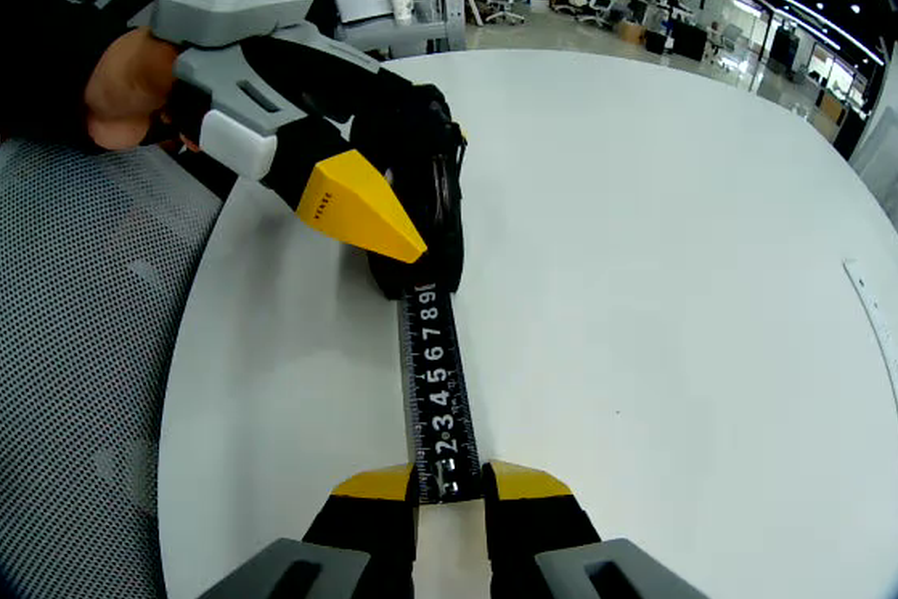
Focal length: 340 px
For the black tape measure, the width is 2.2 cm.
From the lens, the black tape measure is about 11.5 cm away.
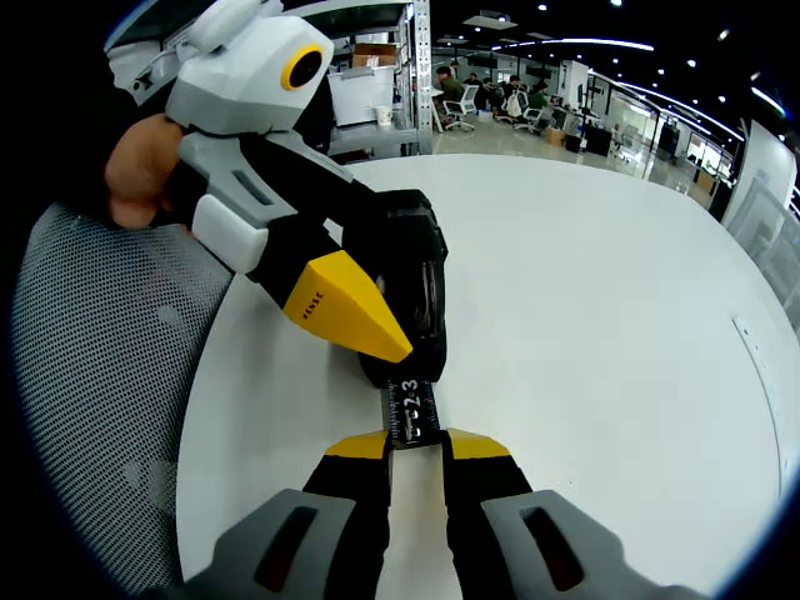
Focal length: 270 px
From the lens, the black tape measure is about 11.8 cm away.
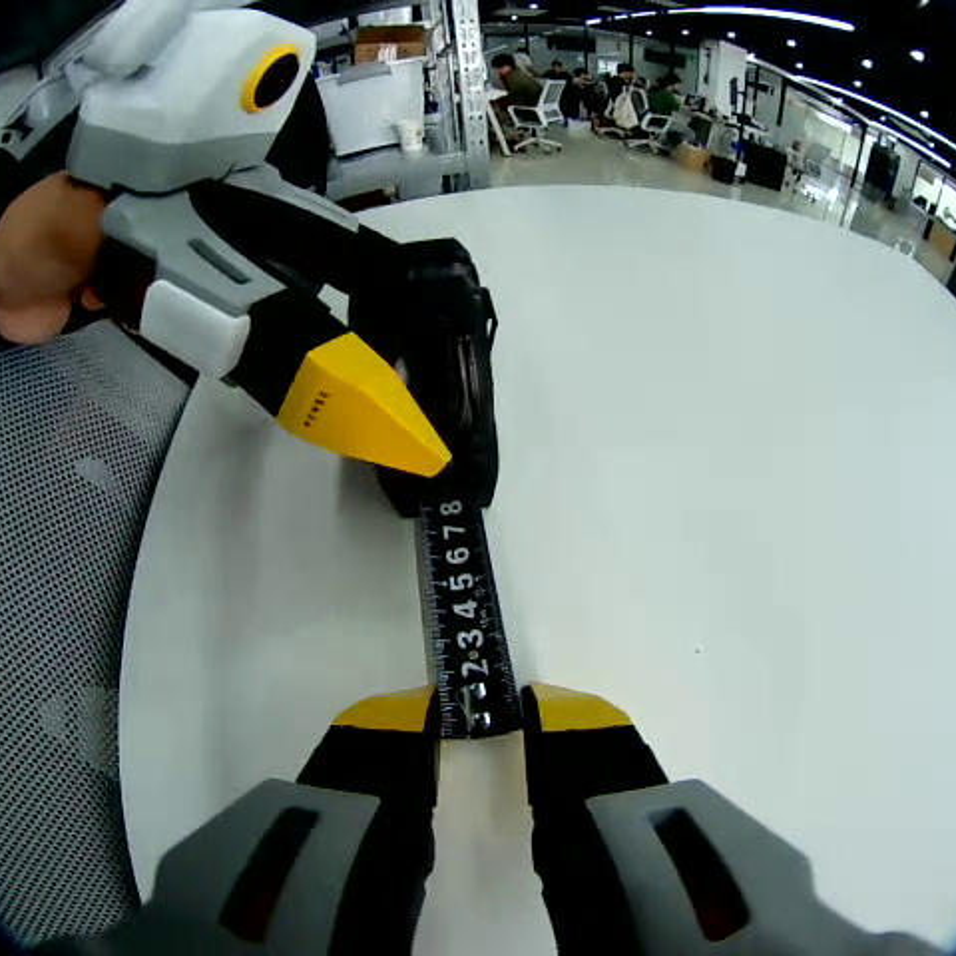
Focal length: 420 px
From the lens, the tape measure is about 10.5 cm away.
